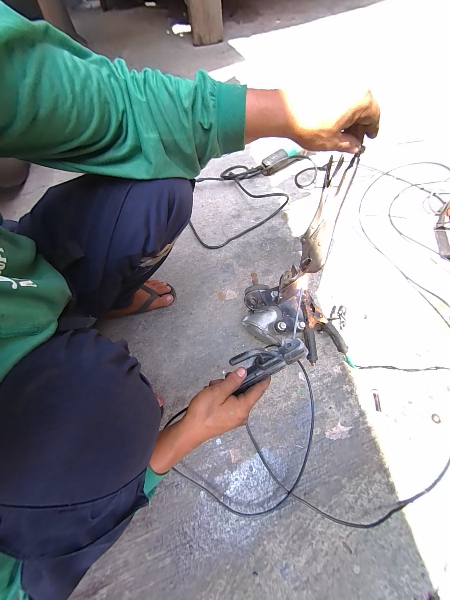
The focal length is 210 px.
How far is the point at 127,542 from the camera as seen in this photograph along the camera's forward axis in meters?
0.410

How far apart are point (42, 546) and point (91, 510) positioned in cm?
2.9

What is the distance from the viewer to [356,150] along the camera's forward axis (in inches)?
12.50

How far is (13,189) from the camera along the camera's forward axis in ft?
3.030

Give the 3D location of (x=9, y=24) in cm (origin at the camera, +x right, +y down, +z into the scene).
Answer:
(-16.6, -21.3, 15.8)

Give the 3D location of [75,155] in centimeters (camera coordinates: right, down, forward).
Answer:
(-17.4, -16.9, 23.9)

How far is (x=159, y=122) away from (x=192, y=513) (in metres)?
0.687

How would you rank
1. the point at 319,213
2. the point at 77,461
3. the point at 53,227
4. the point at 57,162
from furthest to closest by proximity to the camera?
the point at 319,213, the point at 53,227, the point at 57,162, the point at 77,461

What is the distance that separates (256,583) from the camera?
380mm

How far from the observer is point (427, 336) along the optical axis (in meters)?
0.554

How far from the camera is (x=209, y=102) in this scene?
0.256 meters

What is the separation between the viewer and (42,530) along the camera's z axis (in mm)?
133

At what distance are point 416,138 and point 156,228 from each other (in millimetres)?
1292

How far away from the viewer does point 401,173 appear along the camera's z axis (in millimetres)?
802

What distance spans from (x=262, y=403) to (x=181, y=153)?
0.526m

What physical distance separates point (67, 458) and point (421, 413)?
2.221 ft

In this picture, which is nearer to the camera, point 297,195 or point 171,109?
point 171,109

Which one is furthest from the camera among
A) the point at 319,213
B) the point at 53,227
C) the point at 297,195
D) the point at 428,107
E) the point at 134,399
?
the point at 428,107

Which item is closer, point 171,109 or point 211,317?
point 171,109

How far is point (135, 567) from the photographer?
396 mm

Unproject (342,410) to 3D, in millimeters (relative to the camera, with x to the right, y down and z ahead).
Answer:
(278, 262, 485)

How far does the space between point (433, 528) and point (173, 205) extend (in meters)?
0.760
